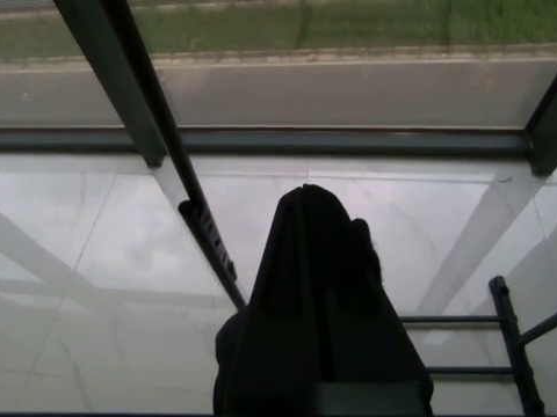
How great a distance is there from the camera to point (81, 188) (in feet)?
4.744

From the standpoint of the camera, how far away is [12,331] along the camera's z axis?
3.874 feet

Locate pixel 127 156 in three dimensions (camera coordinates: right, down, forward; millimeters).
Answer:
(-610, -207, 1509)

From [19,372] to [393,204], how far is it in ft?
4.256

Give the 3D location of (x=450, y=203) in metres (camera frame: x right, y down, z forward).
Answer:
(0.585, -0.017, 1.306)

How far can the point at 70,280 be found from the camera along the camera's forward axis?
1253 mm

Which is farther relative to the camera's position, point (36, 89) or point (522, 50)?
point (36, 89)

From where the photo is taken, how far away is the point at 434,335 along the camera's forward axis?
1090 mm

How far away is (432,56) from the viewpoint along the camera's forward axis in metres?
1.179

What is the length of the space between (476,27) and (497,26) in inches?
2.20

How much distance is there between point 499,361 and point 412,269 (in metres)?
0.333

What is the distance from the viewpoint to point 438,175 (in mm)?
1366

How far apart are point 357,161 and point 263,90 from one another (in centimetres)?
42.9

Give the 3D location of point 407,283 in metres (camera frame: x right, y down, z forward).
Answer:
(0.396, 0.231, 1.175)

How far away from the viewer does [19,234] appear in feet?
4.474

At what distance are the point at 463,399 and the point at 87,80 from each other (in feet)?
5.101

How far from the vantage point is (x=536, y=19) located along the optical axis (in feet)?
3.485

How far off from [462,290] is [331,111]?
741 millimetres

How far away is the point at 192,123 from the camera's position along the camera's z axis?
1496mm

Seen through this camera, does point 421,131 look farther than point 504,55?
Yes

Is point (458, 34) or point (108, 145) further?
point (108, 145)
